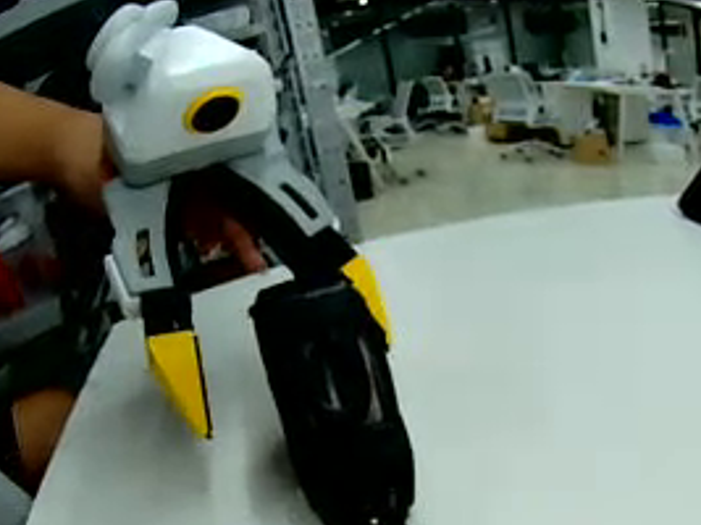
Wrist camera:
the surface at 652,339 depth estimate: 11.2 inches.
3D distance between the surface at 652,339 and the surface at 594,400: 2.9 inches.
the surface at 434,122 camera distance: 210.2 inches.
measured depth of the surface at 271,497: 8.8 inches.
